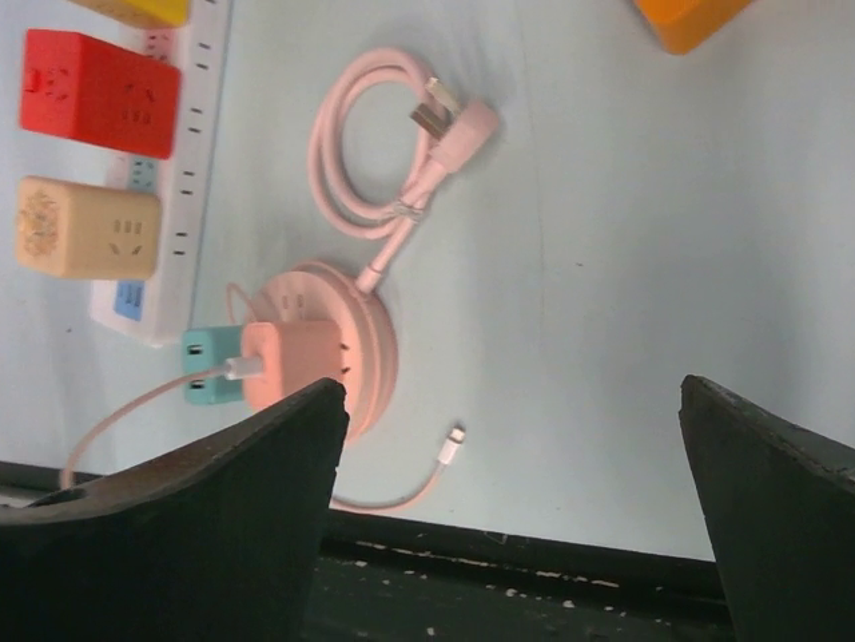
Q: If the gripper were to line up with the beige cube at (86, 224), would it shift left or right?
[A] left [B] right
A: A
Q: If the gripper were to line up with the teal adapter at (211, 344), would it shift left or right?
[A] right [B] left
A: B
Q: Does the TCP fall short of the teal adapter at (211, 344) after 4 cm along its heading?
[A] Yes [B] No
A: A
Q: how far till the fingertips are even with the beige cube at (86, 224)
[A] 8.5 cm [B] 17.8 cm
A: B
